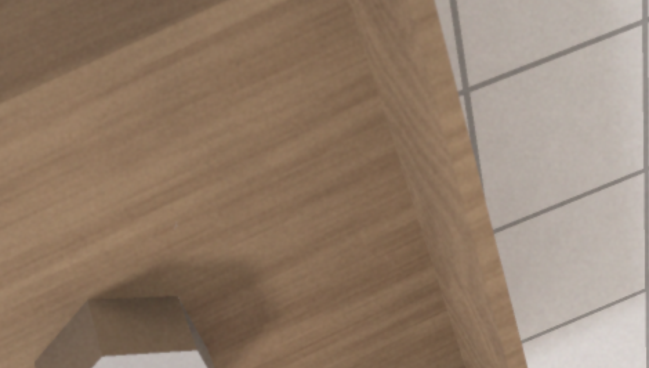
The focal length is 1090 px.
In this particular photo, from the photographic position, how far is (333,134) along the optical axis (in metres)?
0.214

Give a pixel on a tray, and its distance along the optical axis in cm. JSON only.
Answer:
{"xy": [107, 192], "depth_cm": 20.4}

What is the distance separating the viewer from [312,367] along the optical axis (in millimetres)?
250

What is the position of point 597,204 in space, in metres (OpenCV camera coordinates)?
(0.064, 0.005, 0.255)

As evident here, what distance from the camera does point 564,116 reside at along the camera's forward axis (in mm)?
236

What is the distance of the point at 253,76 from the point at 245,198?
27 millimetres

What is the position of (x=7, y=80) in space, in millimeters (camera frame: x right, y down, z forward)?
(-42, -14, 145)

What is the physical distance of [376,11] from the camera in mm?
178

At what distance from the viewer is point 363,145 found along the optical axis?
0.715 ft

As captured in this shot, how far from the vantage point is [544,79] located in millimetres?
228

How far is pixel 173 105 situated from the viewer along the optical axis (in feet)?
0.650

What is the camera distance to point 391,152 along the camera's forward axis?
0.726 ft
